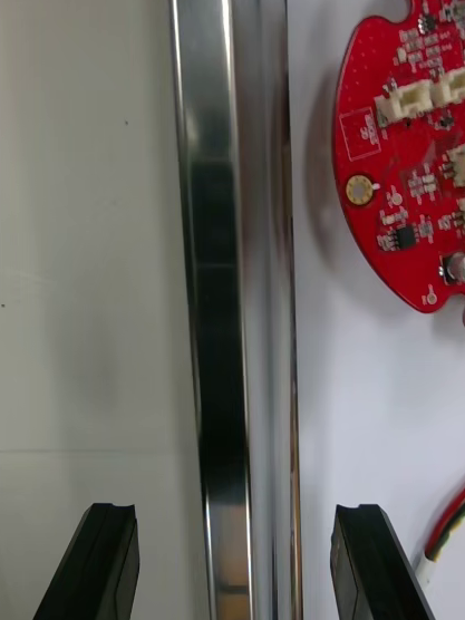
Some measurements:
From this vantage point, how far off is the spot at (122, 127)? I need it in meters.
0.109
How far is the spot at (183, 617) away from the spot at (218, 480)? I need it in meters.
0.087
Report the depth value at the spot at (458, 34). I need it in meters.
0.089
